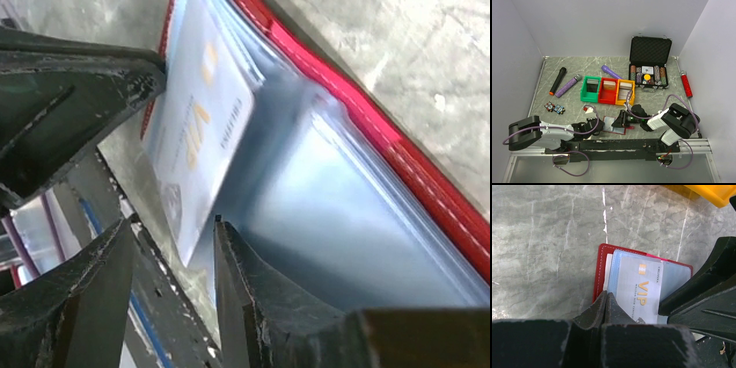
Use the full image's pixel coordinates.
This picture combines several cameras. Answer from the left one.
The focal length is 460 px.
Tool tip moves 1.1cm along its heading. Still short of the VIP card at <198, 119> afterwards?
yep

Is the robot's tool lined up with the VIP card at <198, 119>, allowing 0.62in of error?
nope

